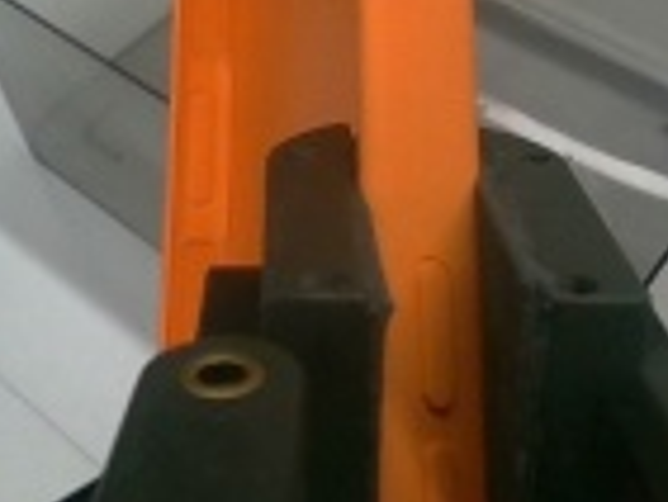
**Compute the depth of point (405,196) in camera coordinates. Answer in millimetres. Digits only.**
92

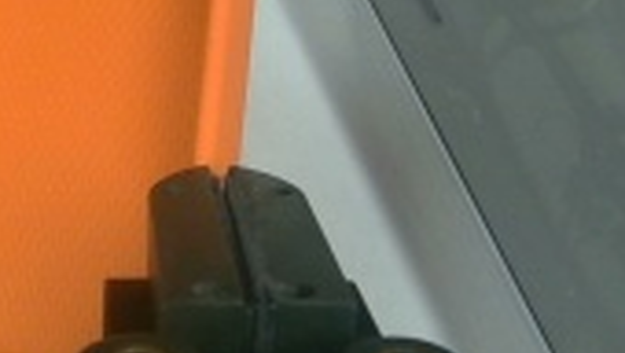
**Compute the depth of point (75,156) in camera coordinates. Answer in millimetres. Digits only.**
125

